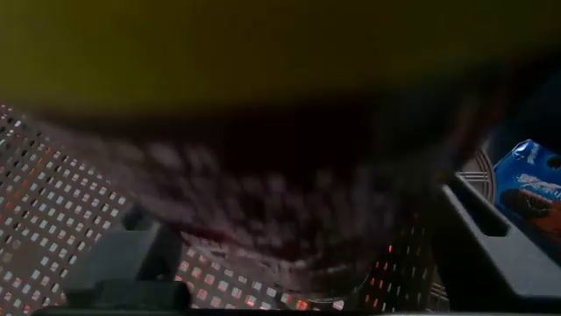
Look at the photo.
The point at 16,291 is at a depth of 238 mm.
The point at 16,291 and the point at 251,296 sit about 202 mm from each other.
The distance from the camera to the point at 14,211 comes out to 263 mm.
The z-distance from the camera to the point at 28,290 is 237 mm.
